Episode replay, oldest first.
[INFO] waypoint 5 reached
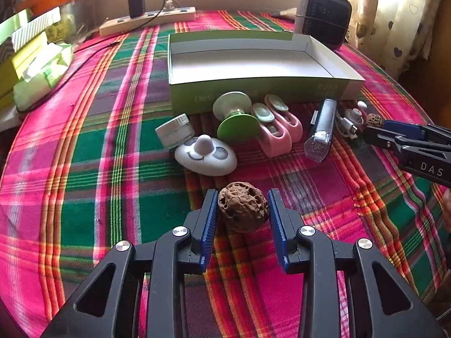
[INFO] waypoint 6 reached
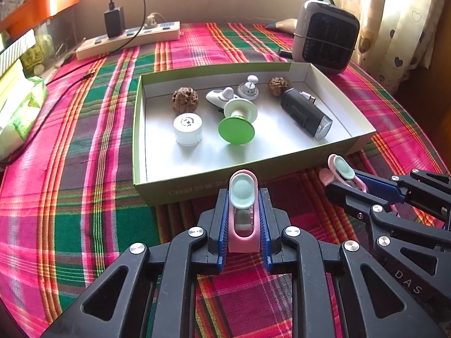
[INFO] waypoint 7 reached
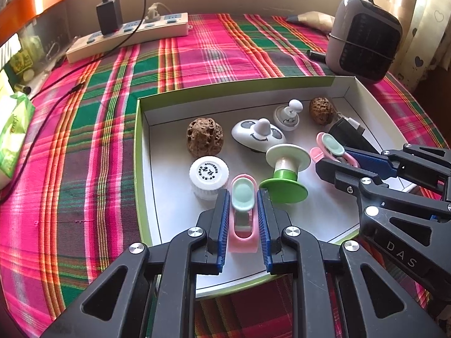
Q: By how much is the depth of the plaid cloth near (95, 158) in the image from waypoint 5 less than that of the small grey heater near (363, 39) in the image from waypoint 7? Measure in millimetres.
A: 69 mm
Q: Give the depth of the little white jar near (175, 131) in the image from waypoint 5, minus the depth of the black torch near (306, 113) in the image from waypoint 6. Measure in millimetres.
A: -67 mm
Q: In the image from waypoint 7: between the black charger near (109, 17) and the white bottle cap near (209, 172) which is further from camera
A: the black charger
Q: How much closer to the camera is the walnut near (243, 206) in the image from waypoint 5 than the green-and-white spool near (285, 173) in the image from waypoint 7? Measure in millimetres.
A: 25 mm
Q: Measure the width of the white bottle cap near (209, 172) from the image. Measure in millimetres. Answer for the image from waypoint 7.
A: about 26 mm
